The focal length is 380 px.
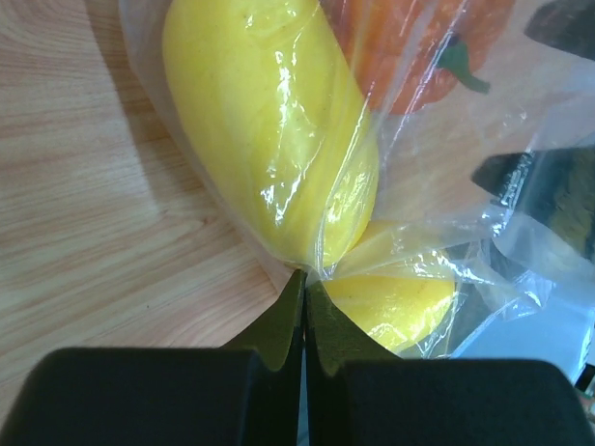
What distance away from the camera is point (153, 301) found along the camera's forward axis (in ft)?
0.501

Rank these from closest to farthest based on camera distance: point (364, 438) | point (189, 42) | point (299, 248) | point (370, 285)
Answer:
point (364, 438) < point (189, 42) < point (299, 248) < point (370, 285)

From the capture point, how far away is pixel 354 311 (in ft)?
0.514

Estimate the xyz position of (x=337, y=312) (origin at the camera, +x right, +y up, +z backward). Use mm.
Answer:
(11, -24, -100)

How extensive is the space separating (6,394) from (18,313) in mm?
29

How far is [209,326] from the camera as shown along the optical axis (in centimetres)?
17.2

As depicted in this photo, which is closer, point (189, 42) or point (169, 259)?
point (189, 42)

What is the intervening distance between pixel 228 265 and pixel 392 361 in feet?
0.477

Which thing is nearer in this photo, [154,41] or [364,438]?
[364,438]

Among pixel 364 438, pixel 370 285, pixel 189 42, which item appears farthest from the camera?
pixel 370 285

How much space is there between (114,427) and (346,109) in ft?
0.408

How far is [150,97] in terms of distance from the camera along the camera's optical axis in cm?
13.3

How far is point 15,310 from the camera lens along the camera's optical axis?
0.406ft

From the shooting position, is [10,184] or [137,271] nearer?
[10,184]

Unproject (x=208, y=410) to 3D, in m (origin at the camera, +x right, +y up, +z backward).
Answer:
(-0.007, -0.015, -0.029)

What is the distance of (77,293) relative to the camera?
0.134 metres

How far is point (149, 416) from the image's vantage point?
29 millimetres

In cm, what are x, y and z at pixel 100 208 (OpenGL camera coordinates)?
(-6.9, 0.5, -13.3)

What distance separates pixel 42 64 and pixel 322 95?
86 millimetres

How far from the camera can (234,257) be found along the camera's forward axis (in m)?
0.173

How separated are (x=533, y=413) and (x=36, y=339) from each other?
0.150 meters

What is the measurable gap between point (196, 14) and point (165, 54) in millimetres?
16

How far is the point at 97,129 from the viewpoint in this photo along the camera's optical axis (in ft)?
0.416
